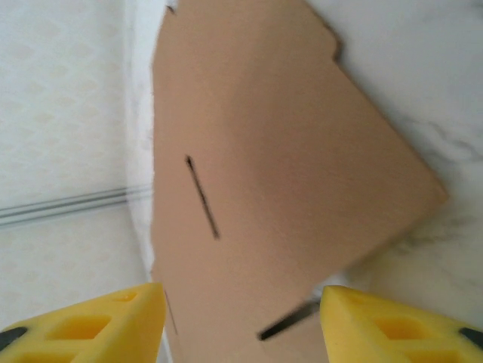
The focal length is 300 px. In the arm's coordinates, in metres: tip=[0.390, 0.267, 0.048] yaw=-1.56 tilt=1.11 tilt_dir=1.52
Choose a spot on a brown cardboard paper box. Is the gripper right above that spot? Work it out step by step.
Brown cardboard paper box: pixel (284, 179)
Where the gripper would land: (325, 269)
Error right in the image ≈ -0.030 m
Error up in the image ≈ 0.024 m
Image right, in the arm's axes = (cos(yaw), sin(yaw)) = (cos(-1.56), sin(-1.56)) = (0.011, -1.000)
Image up, in the arm's axes = (-sin(yaw), cos(yaw)) = (1.000, 0.011)
Move = error right × image right + error up × image up = -0.030 × (0.011, -1.000) + 0.024 × (1.000, 0.011) = (0.024, 0.030) m
New position = tip + move = (0.390, 0.267) + (0.024, 0.030) = (0.414, 0.297) m
Distance to move = √(0.024² + 0.030²) = 0.038 m
Lined up (within 0.02 m)? 0.038 ≥ 0.02, so no
